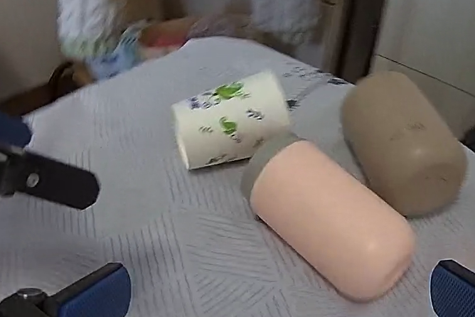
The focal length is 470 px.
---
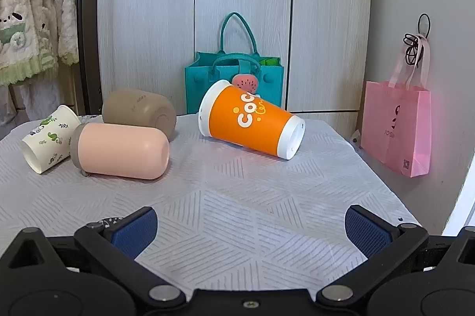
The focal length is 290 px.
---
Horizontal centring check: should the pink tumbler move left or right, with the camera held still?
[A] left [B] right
[B]
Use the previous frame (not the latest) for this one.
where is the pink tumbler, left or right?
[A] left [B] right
[B]
